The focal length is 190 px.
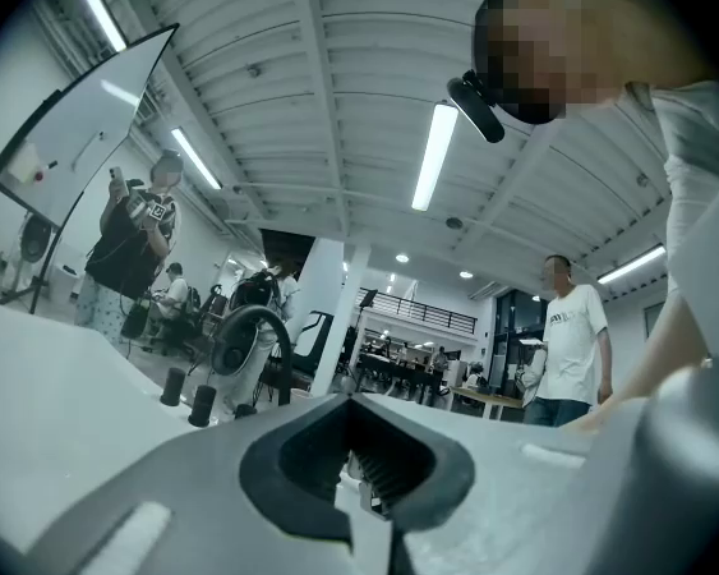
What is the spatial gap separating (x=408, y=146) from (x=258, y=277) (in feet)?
6.213

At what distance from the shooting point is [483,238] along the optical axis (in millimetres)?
2584

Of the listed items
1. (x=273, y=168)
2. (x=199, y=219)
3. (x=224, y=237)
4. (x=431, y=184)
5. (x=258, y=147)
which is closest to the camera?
(x=431, y=184)

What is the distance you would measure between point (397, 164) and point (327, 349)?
7.986 feet

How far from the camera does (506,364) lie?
17.891 ft

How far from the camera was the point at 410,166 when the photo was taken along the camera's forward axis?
6.318 ft

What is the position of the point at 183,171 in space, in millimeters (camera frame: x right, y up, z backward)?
(-2982, 2056, -2285)

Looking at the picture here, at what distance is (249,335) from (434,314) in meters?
5.924

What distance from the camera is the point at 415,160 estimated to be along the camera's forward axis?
183.2 cm

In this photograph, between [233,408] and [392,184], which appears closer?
[233,408]

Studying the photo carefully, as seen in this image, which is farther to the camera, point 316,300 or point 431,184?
point 316,300

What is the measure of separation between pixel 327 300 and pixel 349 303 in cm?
87.0

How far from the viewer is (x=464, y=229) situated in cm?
252.8

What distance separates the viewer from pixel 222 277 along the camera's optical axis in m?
3.600

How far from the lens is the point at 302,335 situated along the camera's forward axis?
9.941ft

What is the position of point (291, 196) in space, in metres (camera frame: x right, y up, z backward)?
(-1.066, 1.480, -2.829)

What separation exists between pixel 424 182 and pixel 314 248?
2142mm

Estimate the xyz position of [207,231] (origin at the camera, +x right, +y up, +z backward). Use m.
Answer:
(-3.158, 1.211, -3.294)

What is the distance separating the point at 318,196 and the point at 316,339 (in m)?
2.228

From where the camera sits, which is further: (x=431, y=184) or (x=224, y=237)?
(x=224, y=237)

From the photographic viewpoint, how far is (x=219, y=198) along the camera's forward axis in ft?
9.783

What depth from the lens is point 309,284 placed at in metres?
3.221

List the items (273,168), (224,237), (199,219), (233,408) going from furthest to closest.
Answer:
(224,237), (199,219), (273,168), (233,408)
